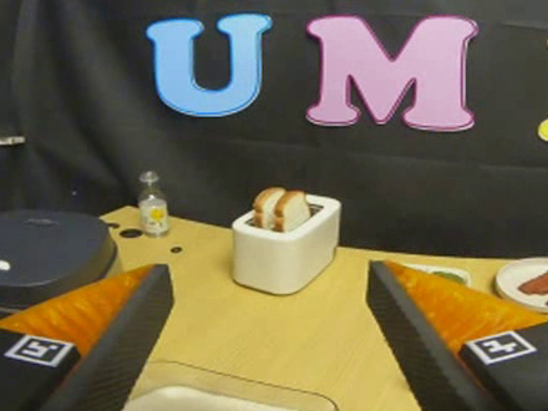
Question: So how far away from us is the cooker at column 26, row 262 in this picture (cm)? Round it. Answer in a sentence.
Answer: The camera is 38 centimetres from the cooker at column 26, row 262.

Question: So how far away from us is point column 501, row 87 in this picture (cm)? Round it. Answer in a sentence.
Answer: The camera is 59 centimetres from point column 501, row 87.

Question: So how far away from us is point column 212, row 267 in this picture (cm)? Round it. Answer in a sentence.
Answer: The camera is 73 centimetres from point column 212, row 267.

